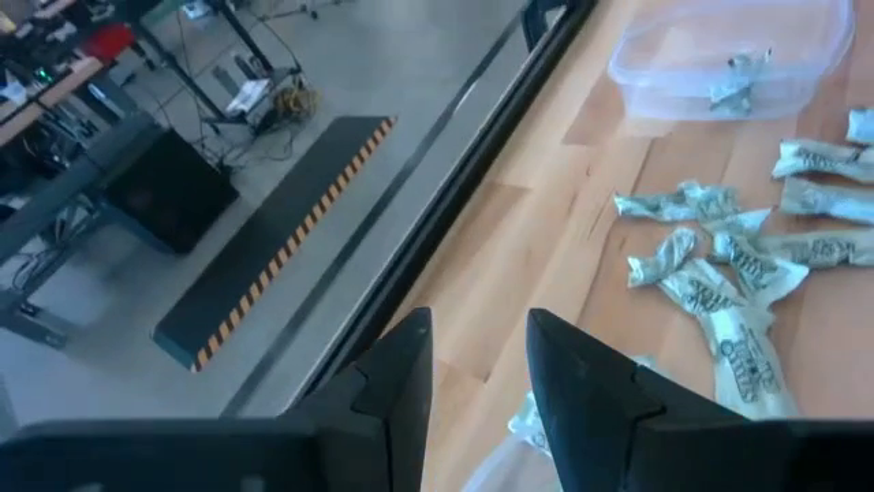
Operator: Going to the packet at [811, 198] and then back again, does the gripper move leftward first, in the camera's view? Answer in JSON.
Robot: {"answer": "no"}
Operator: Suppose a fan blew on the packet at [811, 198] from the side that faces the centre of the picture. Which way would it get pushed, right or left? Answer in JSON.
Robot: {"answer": "right"}
